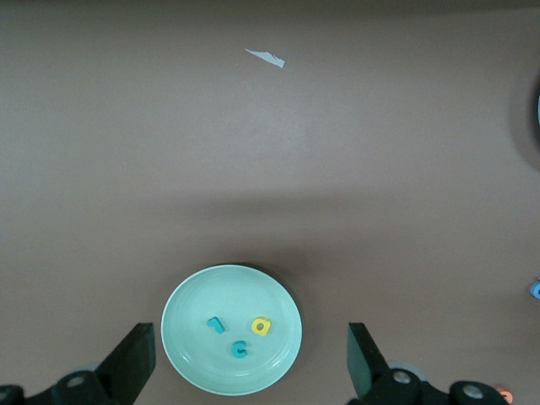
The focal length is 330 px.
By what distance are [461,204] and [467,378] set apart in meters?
0.270

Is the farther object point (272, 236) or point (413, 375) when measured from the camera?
point (272, 236)

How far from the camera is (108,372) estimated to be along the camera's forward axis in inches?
4.46

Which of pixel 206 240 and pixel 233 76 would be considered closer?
pixel 233 76

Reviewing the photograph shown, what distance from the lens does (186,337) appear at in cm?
47.8

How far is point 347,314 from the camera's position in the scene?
0.480 metres

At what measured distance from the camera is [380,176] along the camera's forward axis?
452 mm

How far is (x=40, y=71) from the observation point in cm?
43.3

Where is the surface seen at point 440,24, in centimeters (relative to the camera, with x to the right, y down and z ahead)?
(21.9, -23.8, 42.4)

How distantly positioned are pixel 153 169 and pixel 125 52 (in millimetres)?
157

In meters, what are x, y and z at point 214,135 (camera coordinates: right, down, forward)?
(-0.079, -0.096, 0.445)

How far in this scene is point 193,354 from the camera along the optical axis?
48.0cm

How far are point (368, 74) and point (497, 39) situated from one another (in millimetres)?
174

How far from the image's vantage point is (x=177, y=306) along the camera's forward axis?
1.521 feet

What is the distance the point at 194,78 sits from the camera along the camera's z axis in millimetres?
434

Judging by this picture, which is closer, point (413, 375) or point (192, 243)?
point (413, 375)

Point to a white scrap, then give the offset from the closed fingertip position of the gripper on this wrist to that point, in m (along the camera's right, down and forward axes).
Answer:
[266, 57], offset (0.002, -0.258, 0.267)

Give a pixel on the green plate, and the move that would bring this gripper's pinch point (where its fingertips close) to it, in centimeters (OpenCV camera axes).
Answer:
[190, 342], offset (-11.1, 13.8, 31.4)

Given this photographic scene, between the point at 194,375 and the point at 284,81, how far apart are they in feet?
1.422
